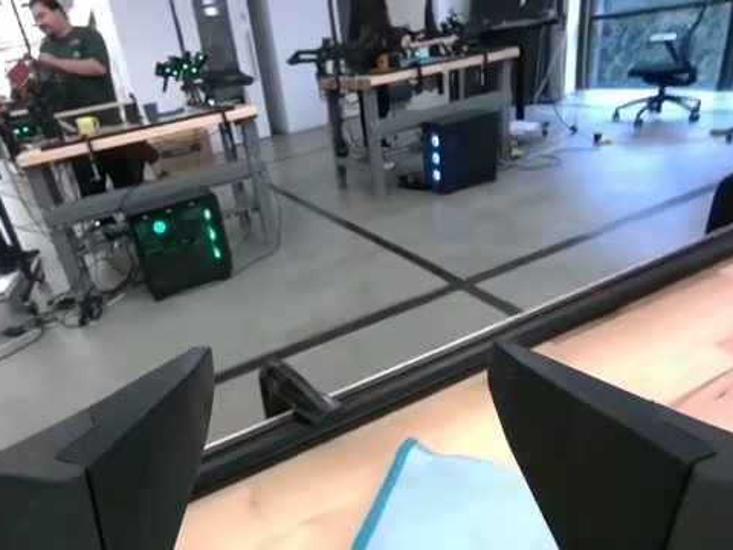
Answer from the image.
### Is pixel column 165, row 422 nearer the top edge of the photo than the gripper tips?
no

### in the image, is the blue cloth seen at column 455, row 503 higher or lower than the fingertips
lower

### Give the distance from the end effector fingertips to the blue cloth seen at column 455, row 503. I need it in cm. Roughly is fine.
21

